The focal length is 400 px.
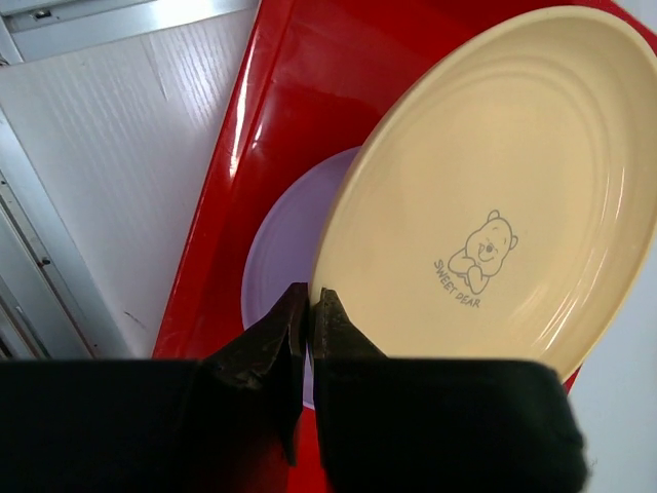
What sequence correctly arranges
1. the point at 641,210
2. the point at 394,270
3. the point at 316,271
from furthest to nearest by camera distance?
the point at 641,210 > the point at 394,270 > the point at 316,271

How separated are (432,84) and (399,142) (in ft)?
0.070

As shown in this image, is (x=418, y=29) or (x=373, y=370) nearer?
(x=373, y=370)

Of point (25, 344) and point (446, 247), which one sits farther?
point (25, 344)

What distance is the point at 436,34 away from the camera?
0.891 ft

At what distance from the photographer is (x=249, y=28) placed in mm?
238

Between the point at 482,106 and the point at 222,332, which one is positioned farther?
the point at 222,332

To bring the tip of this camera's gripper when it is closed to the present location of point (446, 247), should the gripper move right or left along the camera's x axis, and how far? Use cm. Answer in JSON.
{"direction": "right", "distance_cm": 5.6}

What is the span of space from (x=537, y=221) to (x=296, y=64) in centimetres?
16.7

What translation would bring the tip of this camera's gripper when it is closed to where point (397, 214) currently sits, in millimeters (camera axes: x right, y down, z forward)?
(33, -31, 6)

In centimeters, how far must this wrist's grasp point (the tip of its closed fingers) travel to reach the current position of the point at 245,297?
10.3

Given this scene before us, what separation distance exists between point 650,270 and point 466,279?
0.359 meters

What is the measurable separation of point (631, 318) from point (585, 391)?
0.092m

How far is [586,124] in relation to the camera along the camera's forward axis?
178mm

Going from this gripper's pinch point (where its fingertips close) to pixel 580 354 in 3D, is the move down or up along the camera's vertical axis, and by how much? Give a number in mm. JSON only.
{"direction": "down", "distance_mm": 39}

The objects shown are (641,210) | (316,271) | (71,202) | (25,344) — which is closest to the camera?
(316,271)

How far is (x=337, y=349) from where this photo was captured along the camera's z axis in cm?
8.6

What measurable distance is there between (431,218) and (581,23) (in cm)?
8.3

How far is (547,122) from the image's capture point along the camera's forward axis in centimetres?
16.9

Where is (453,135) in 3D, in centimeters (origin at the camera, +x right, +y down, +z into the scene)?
(4.7, -4.4, 15.2)

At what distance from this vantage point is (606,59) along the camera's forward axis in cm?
15.5

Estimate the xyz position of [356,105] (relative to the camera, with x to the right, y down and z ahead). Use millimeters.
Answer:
(19, -96, 267)

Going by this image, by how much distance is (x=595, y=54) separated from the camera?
0.502 feet

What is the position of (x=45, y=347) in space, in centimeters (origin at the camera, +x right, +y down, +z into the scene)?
(-18.3, 6.3, 25.8)

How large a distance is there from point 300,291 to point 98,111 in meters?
0.175

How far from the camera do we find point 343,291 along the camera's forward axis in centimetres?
15.3

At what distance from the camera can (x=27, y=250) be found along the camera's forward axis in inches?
9.31
